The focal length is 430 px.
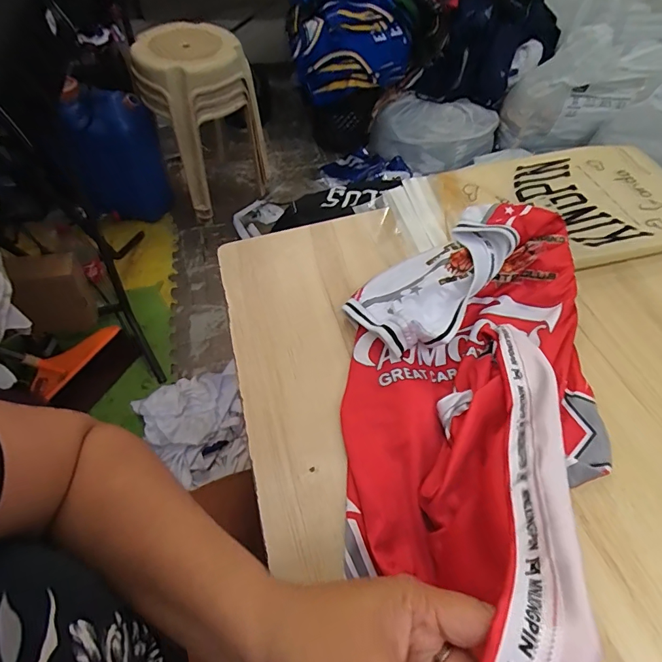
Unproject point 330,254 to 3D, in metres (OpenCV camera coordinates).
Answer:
(-0.001, -0.106, 0.594)

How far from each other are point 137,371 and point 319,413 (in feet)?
2.921

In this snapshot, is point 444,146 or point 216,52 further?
point 444,146

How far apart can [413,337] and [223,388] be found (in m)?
0.778

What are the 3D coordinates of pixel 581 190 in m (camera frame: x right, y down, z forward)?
(0.355, -0.199, 0.606)

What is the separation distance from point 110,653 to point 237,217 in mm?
1530

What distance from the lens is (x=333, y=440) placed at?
440mm

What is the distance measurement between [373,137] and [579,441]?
5.355 feet

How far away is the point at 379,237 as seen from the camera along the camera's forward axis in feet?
1.981

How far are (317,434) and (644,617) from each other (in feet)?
1.026

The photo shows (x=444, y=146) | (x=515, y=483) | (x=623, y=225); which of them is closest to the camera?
(x=515, y=483)

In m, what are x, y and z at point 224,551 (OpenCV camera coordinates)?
(-0.061, 0.125, 0.242)

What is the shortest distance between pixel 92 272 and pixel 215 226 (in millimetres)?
517

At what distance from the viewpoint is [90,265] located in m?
1.144

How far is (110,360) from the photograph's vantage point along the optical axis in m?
1.171

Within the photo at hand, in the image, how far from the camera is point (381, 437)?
0.428 meters

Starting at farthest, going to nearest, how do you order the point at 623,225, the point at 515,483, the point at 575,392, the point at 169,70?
the point at 169,70 → the point at 623,225 → the point at 575,392 → the point at 515,483

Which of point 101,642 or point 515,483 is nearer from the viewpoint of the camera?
point 101,642

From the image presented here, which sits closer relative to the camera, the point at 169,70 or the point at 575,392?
the point at 575,392

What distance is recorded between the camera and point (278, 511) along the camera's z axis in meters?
0.405

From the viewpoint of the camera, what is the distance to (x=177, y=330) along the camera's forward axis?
1298mm

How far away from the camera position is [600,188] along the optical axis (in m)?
0.606

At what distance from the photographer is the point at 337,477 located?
1.381ft
